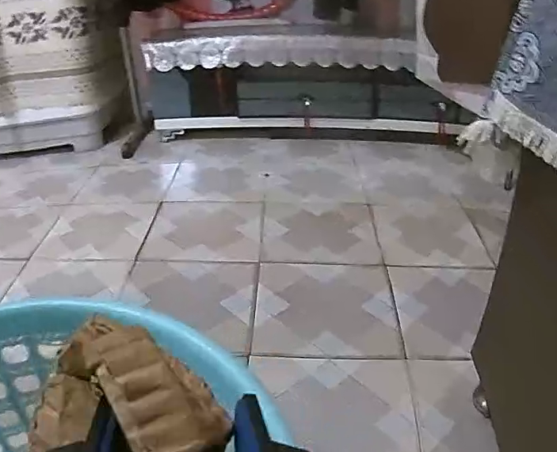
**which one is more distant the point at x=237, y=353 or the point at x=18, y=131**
The point at x=18, y=131

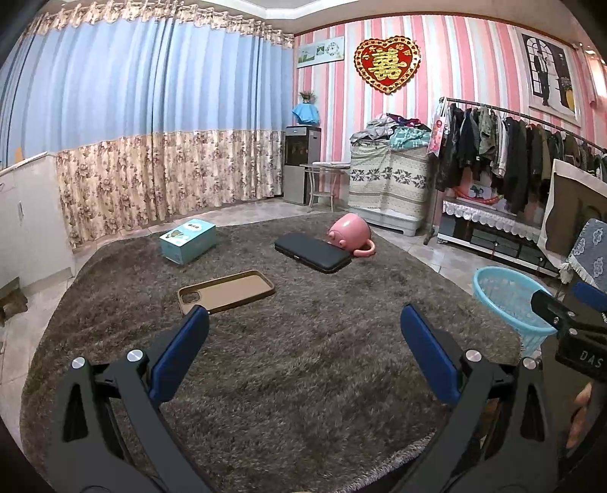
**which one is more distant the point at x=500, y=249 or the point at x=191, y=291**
The point at x=500, y=249

